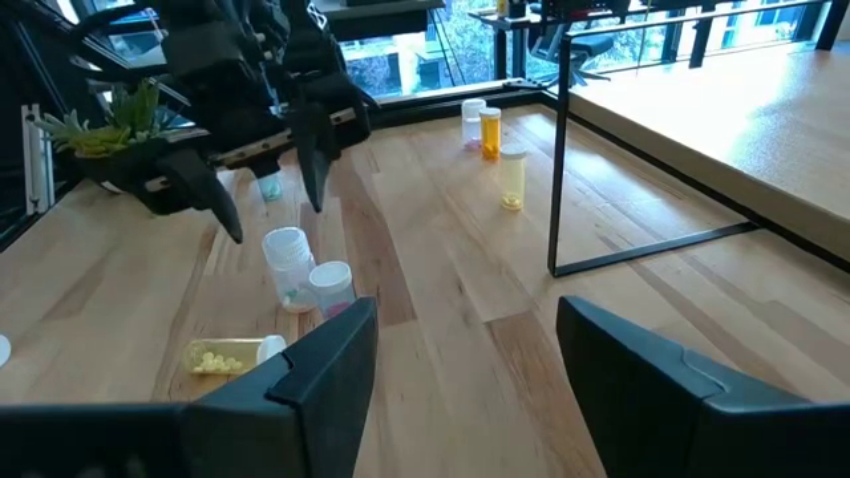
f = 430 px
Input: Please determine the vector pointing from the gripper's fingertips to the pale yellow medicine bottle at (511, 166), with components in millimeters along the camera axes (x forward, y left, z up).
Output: [319, -67, 90]
